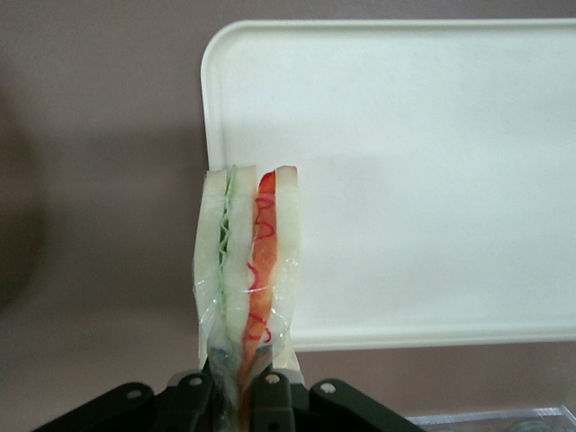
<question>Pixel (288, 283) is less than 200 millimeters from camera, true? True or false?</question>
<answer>true</answer>
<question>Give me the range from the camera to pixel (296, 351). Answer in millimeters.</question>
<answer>approx. 332 millimeters</answer>
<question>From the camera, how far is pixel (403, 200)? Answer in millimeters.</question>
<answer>approx. 287 millimeters</answer>
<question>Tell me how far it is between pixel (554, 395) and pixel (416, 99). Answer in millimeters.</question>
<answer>approx. 354 millimeters</answer>
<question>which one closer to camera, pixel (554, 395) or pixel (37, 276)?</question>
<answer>pixel (37, 276)</answer>
